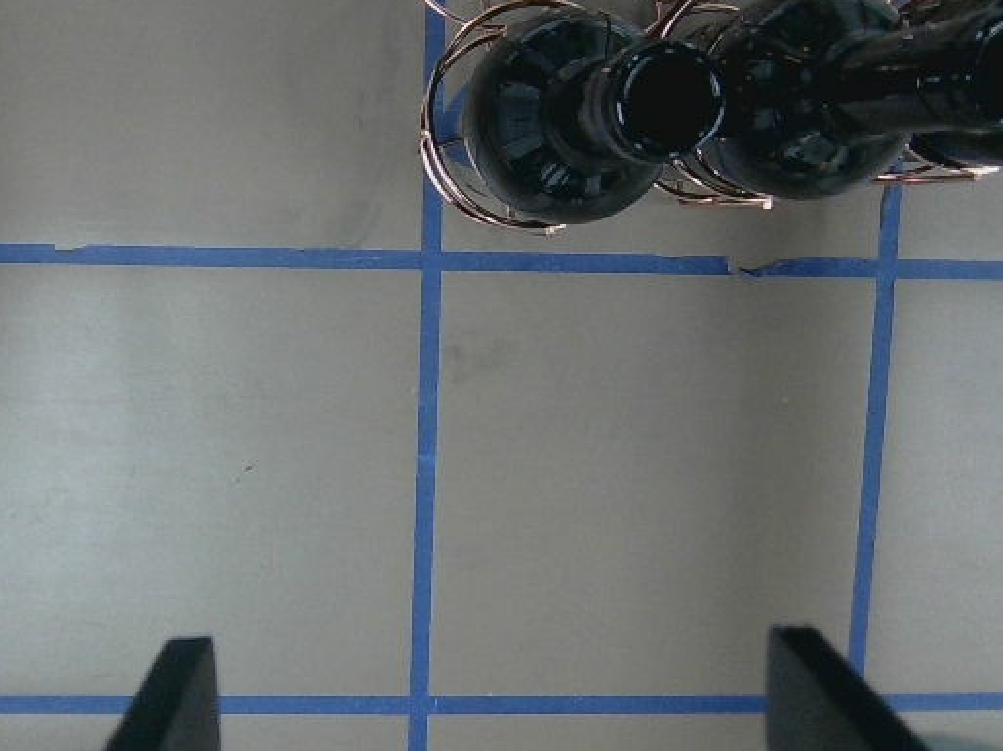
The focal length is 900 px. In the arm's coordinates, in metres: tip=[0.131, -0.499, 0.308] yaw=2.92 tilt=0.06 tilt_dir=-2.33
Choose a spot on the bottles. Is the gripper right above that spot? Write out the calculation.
Bottles: pixel (570, 125)
Spot straight below the gripper: (426, 403)
Error right in the image ≈ 0.036 m
Error up in the image ≈ 0.110 m
Image right, in the arm's axes = (cos(yaw), sin(yaw)) = (cos(2.92), sin(2.92)) = (-0.976, 0.220)
Image up, in the arm's axes = (-sin(yaw), cos(yaw)) = (-0.220, -0.976)
Move = error right * image right + error up * image up = 0.036 * (-0.976, 0.220) + 0.110 * (-0.220, -0.976) = (-0.059, -0.099) m
Target = tip + move = (0.131, -0.499) + (-0.059, -0.099) = (0.072, -0.598) m
Length of the move = sqrt((-0.059)^2 + (-0.099)^2) = 0.115 m
Lined up (within 0.02 m)? 0.115 >= 0.02, so no
